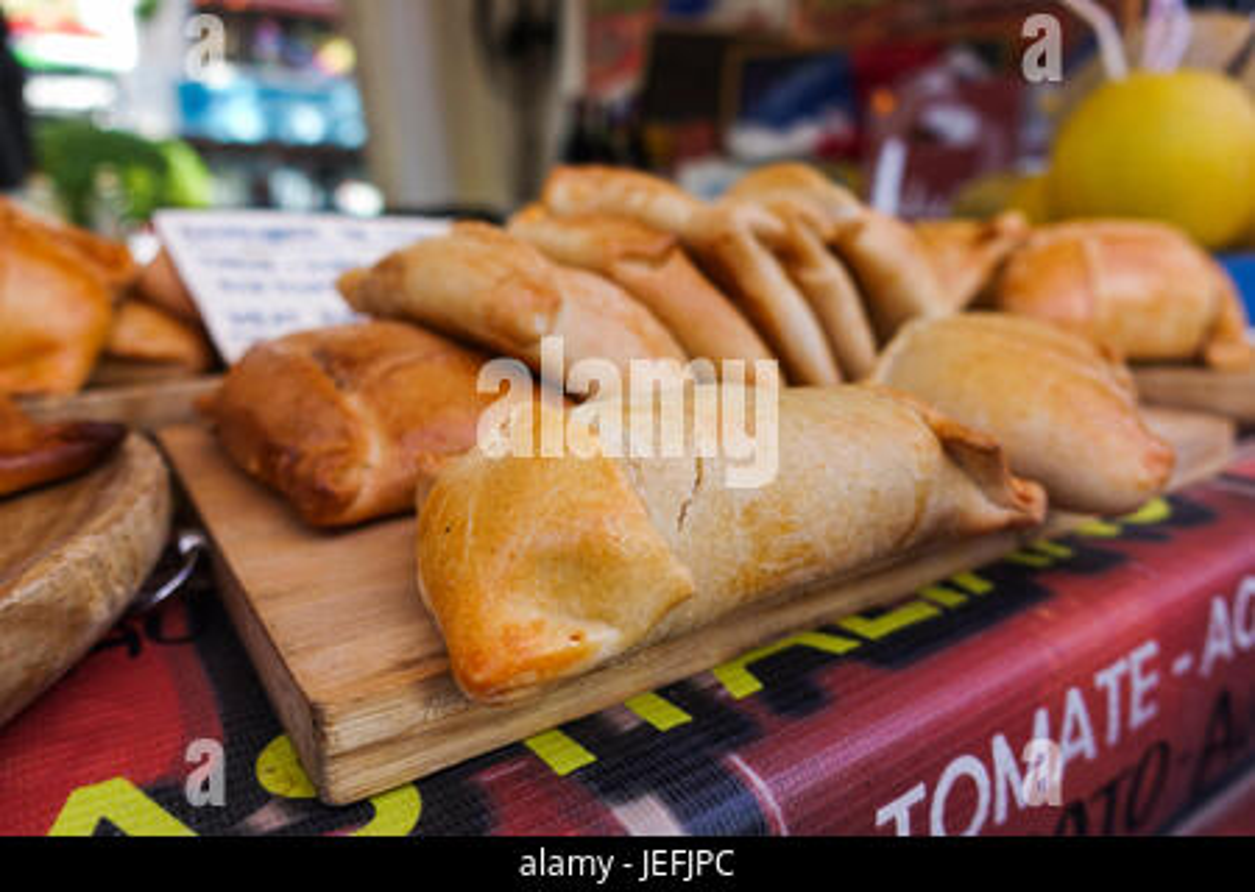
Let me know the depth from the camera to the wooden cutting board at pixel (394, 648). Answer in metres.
0.244 m
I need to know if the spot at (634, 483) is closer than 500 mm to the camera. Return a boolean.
true
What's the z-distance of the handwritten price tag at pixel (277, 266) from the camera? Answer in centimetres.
49.0 cm
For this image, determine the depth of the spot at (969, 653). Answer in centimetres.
28.5 cm
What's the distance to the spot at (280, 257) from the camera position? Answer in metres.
0.497 m
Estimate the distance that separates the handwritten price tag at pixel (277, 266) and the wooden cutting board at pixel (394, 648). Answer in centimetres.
30.9 cm
